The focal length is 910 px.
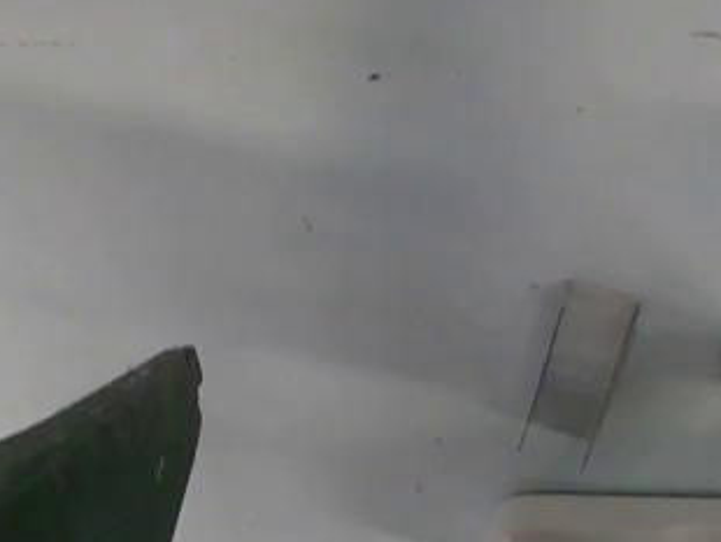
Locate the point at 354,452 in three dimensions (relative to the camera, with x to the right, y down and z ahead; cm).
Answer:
(-0.1, 3.9, 20.3)

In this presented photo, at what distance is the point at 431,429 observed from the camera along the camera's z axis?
0.188 m

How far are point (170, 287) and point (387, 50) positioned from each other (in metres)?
0.078

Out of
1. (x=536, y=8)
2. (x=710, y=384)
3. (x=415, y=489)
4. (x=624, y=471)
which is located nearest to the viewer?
(x=536, y=8)

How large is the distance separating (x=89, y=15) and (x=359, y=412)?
3.70 inches

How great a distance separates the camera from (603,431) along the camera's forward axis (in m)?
0.170

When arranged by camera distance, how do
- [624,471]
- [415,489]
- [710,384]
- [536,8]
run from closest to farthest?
[536,8]
[710,384]
[624,471]
[415,489]

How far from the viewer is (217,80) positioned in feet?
0.494

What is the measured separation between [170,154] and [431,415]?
0.072 m

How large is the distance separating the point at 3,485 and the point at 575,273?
91mm

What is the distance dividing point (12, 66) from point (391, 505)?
0.397 ft

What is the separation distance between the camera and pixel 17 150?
0.181 meters

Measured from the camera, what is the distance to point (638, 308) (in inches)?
5.83

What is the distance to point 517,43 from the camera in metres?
0.125

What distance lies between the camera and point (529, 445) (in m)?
0.180

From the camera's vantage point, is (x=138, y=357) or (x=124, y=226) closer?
(x=124, y=226)

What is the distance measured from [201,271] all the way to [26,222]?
40 millimetres

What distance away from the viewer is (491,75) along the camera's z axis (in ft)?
0.428

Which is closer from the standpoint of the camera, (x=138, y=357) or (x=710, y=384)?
(x=710, y=384)

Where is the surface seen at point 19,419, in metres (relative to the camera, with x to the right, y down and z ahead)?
(-0.086, 0.037, 0.248)

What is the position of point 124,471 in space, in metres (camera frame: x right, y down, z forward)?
(-0.028, 0.024, 0.117)

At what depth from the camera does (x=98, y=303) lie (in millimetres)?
203

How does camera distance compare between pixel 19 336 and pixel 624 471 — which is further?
pixel 19 336
